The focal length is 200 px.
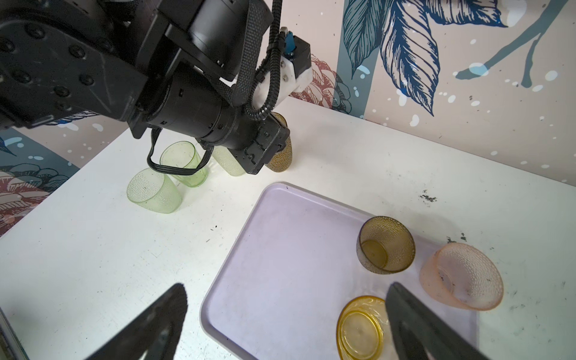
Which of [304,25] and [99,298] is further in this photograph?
[304,25]

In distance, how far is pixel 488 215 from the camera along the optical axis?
1.191ft

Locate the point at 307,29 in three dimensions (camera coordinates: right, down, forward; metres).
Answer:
(0.047, -0.308, 0.453)

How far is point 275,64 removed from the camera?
7.73 inches

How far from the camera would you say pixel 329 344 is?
0.967 ft

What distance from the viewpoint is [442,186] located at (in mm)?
400

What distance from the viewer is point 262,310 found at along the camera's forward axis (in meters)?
0.33

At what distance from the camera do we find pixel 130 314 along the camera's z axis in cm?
34.5

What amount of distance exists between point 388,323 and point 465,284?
0.12 meters

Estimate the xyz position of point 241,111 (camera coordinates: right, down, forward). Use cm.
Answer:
(-4.7, -6.3, 20.8)

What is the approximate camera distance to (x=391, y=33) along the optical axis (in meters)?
0.38

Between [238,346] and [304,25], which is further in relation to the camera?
[304,25]

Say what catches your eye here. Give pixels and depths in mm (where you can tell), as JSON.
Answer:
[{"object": "pink glass", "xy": [461, 277]}, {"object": "tray", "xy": [280, 265], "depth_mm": 357}, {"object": "amber-yellow glass", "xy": [361, 327]}]

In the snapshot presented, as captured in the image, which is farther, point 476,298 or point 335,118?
point 335,118

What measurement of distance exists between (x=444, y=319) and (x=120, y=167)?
72.7 cm

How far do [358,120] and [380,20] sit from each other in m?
0.20

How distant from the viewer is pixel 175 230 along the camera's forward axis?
1.360 ft

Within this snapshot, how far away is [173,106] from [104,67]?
0.04 meters
